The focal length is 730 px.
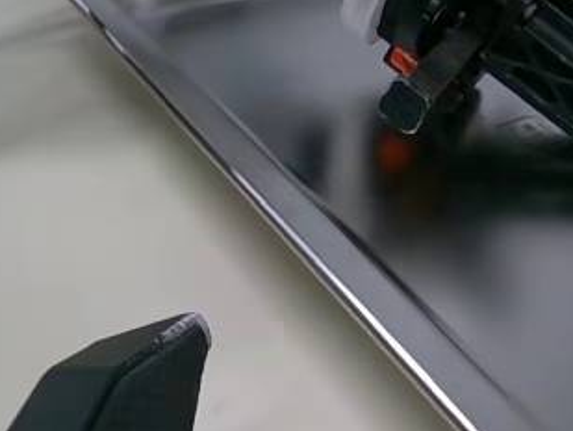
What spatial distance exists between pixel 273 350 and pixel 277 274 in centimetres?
2.5

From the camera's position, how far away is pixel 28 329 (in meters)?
0.17

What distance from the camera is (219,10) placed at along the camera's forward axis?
11.51 inches

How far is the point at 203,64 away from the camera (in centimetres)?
26.1

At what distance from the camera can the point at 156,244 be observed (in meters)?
0.20

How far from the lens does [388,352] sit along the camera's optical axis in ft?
0.46

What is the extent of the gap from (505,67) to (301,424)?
125 mm

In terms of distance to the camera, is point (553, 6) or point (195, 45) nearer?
point (553, 6)

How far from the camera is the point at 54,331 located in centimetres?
17.4

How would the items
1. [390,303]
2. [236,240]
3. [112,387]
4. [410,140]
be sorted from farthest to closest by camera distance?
[410,140], [236,240], [390,303], [112,387]

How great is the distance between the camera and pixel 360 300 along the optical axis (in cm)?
14.8

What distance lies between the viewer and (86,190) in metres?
0.21

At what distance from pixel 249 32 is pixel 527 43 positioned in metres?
0.11

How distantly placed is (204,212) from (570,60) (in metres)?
0.11

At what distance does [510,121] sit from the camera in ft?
0.79

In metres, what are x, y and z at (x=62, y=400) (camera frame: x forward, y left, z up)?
(0.074, 0.022, -0.018)

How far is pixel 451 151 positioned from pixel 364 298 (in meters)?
0.09

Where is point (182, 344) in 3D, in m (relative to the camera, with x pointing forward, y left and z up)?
(0.097, 0.013, -0.017)

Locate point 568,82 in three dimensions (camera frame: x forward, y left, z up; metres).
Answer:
(0.208, -0.082, 0.039)

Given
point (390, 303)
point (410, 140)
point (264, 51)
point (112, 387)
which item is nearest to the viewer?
point (112, 387)

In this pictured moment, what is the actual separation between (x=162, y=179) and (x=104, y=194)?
16 mm

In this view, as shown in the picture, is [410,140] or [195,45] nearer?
[410,140]

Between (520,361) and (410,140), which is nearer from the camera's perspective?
(520,361)
